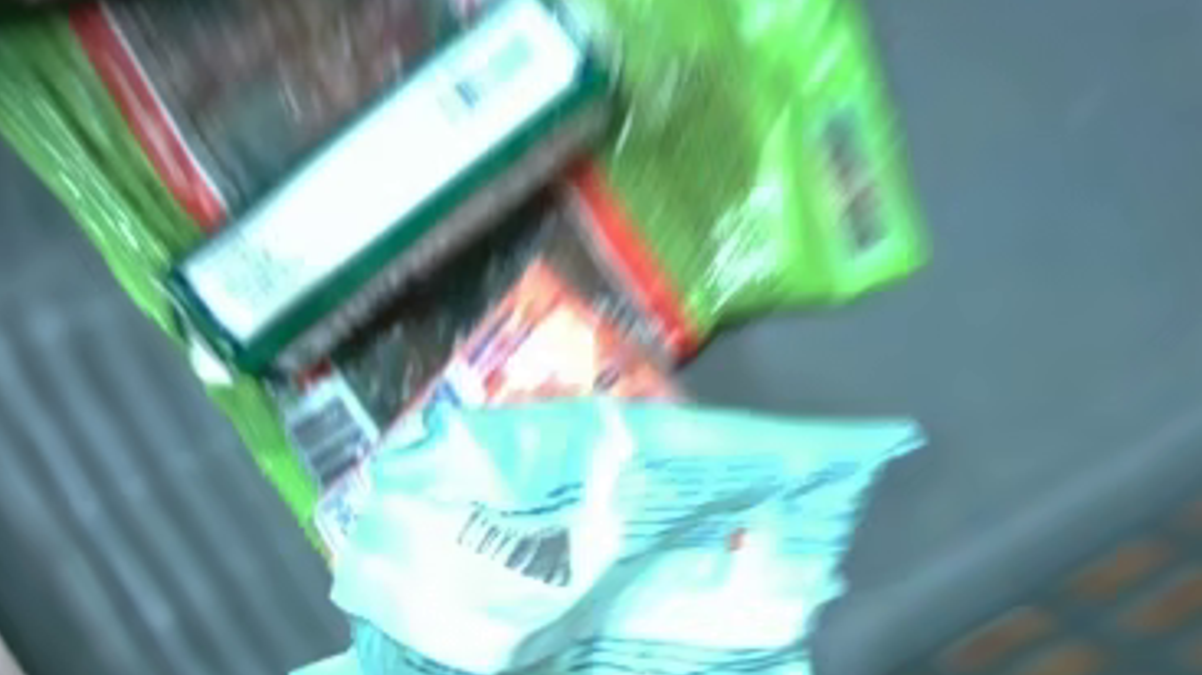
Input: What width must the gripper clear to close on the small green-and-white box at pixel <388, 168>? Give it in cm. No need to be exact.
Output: 3 centimeters
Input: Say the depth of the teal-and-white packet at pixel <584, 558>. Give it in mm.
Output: 211 millimeters
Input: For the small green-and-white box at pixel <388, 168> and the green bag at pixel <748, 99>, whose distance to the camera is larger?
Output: the green bag
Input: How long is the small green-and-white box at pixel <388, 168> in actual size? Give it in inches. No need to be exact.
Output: 4 inches
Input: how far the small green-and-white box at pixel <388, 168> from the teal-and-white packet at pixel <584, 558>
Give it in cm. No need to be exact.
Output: 8 centimeters
